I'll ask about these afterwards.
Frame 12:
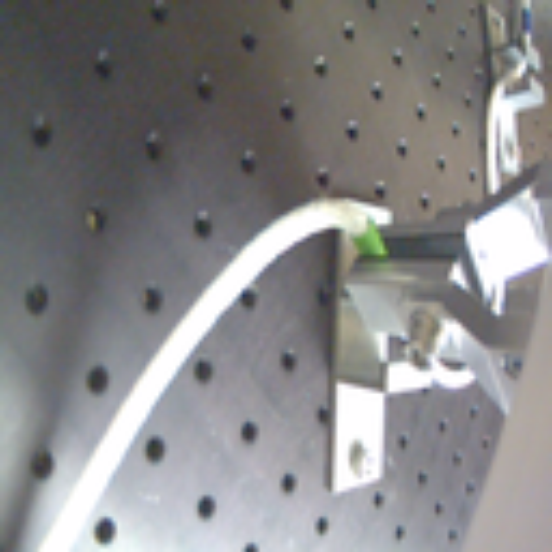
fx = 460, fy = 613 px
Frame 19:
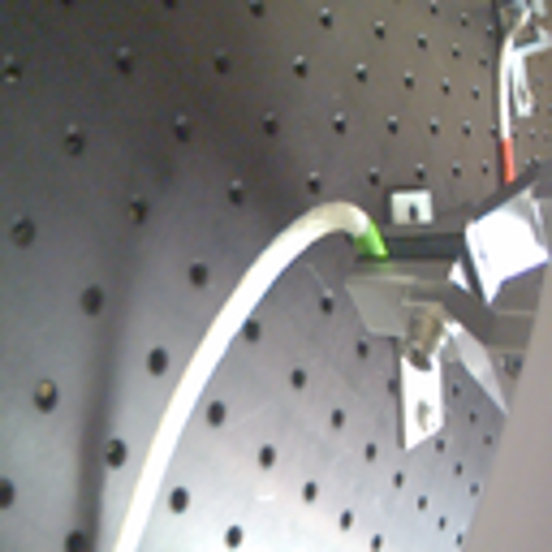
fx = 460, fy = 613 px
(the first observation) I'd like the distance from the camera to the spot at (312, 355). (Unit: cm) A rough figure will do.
17cm
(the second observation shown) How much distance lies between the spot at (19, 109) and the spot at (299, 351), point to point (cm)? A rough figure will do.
11cm
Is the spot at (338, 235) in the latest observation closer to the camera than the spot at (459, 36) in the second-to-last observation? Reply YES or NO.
YES
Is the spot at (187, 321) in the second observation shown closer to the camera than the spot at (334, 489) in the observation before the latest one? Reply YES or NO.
YES
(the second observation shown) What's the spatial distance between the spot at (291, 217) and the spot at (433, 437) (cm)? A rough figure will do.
12cm
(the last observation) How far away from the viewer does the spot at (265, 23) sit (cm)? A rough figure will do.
16cm
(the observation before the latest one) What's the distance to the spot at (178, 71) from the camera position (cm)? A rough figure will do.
14cm
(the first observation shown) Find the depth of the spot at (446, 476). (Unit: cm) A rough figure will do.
23cm
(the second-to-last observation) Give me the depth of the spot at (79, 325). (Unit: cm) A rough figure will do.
12cm
